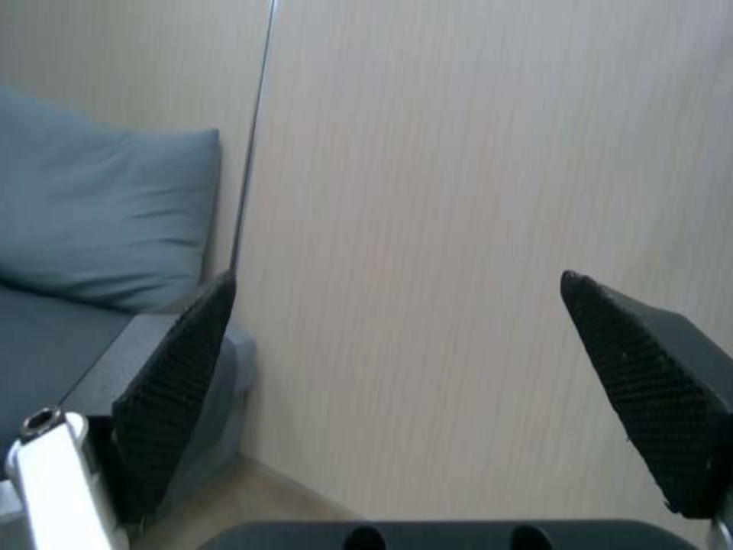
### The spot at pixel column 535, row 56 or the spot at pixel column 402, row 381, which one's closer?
The spot at pixel column 535, row 56 is nearer the lens.

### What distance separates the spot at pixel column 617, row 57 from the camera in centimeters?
Estimated at 72.6 centimeters.

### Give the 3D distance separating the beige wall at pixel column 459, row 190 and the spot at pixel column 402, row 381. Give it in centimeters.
36.1 centimeters or so.

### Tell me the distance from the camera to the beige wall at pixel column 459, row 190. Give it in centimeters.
Its depth is about 83.6 centimeters.

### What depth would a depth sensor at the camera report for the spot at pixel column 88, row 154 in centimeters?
Roughly 92.7 centimeters.

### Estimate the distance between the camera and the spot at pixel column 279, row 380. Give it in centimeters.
Around 100.4 centimeters.

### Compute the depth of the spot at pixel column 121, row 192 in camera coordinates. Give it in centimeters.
Maybe 91.2 centimeters.

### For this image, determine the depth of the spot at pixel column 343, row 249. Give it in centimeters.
I'd estimate 93.1 centimeters.

